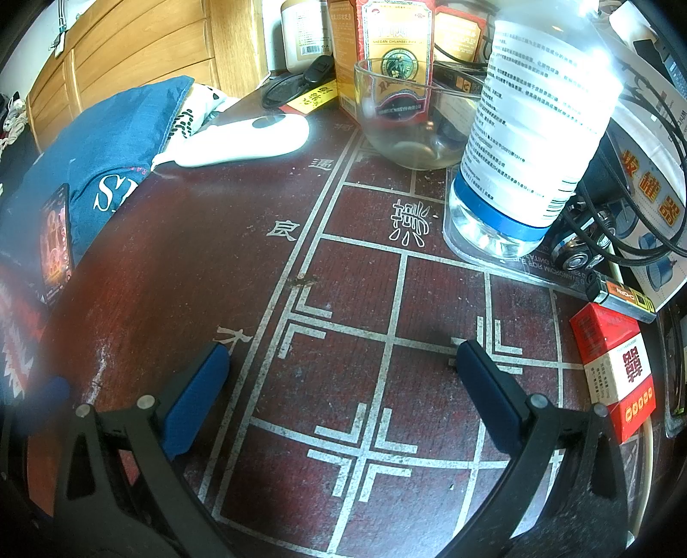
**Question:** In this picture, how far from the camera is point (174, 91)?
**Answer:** 77.8 cm

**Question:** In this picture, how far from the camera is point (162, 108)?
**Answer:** 67.6 cm

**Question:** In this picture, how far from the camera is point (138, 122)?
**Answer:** 56.6 cm

